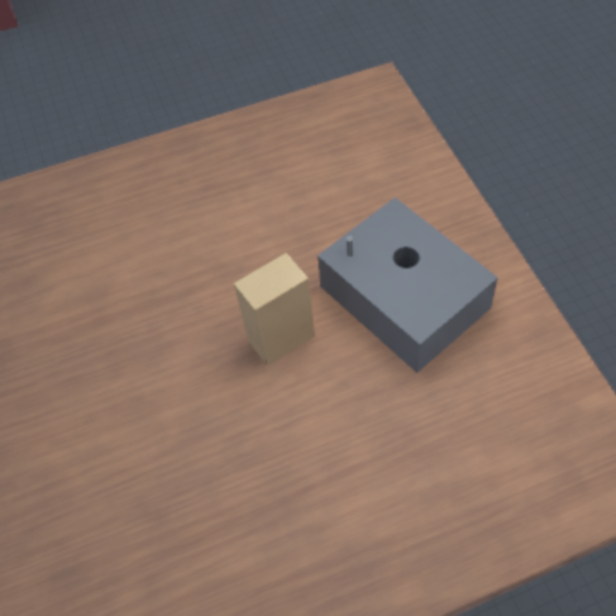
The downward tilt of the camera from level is 57°.
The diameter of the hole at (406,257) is 3.3 centimeters.
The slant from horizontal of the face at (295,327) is 90°.
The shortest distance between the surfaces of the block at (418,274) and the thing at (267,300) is 5.0 centimeters.
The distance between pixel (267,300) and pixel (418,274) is 19.7 centimeters.
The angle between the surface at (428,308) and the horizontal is 0°.
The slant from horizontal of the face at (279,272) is 0°.
